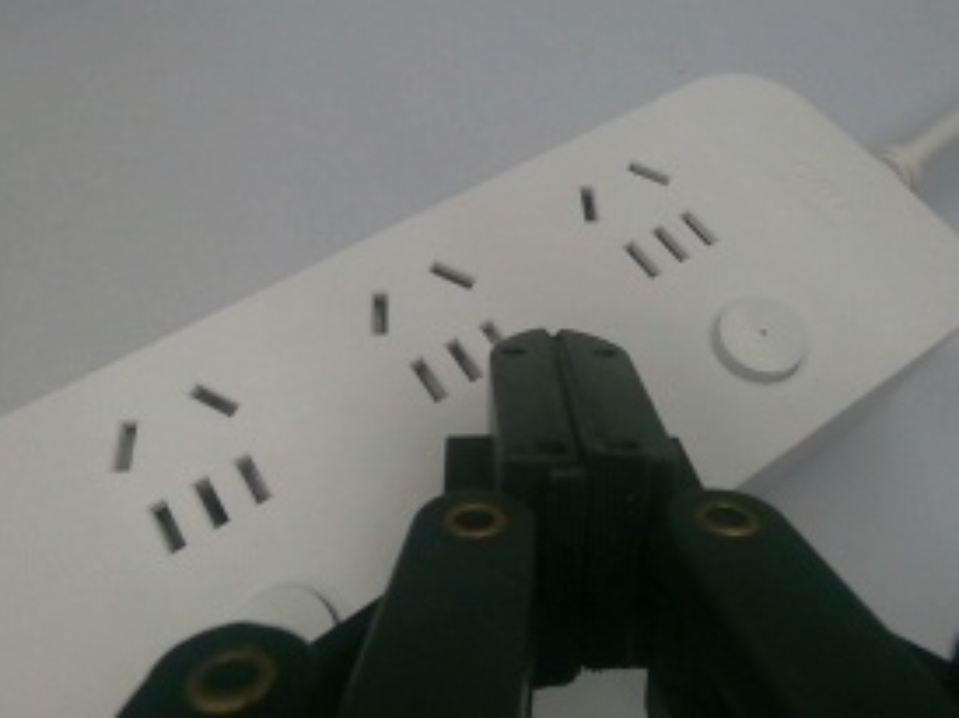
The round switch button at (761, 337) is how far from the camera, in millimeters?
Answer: 121 mm, roughly.
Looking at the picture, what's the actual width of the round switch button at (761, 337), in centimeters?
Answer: roughly 1.5 cm
